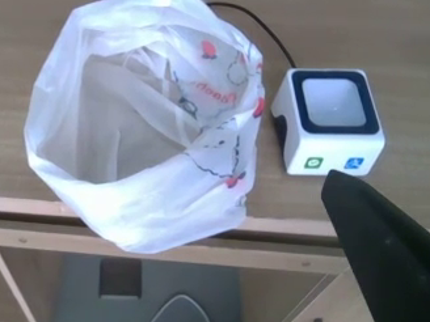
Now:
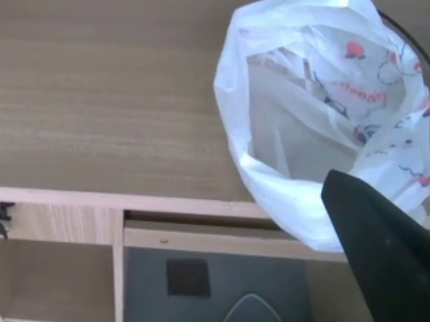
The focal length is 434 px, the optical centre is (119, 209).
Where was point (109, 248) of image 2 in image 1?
hidden
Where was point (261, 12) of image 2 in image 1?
[102, 12]
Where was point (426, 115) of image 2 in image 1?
[257, 116]
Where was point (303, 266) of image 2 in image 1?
[236, 270]
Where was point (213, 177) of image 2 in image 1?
hidden
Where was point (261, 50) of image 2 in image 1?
[122, 49]
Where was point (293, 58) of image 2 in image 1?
[155, 57]
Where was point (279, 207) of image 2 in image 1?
[71, 207]
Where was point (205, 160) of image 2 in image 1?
hidden
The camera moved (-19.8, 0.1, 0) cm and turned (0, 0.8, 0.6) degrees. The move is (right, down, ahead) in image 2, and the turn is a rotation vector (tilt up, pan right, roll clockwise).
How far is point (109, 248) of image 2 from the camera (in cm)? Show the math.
Same point in image 1: hidden, so can't triangulate
Depth ~ 110.2 cm
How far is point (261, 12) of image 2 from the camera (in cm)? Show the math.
Same point in image 1: (102, 12)
Lens distortion: small
Corrected for the turn = (102, 12) rotated by (0, -0.8, -0.6) degrees = (94, 12)
Shift in x = 94 - 261 = -167 px
Pixels from centre = 94 - 119 = -25 px
Depth = (focal length * move right - pixels from centre * move ahead) / shift = (434 * (-19.8) - (-25) * 0) / (-167) = (-8593.2 - 0) / (-167) = -8593.2 / (-167) = 51.5 cm
